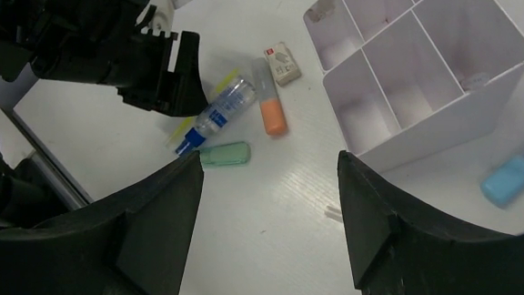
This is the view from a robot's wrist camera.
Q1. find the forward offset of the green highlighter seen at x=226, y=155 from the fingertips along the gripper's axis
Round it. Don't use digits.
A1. sixteen centimetres

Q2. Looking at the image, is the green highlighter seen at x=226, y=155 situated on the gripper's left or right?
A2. left

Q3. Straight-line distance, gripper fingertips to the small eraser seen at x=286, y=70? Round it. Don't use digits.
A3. thirty-one centimetres

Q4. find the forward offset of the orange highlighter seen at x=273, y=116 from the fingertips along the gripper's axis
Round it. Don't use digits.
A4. nineteen centimetres

